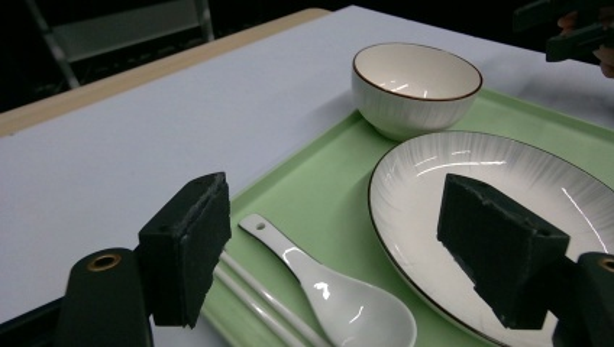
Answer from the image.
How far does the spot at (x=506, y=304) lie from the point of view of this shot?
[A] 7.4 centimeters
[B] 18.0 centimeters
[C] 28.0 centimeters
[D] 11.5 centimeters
A
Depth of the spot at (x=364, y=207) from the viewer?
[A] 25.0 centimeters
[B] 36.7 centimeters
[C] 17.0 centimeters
A
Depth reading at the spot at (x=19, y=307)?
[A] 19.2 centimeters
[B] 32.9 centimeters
A
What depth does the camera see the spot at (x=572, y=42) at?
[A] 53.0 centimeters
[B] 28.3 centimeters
B
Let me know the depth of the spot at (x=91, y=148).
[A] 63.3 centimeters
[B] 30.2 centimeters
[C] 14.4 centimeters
B
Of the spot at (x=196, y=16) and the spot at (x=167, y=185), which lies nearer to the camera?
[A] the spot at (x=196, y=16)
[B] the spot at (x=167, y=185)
B
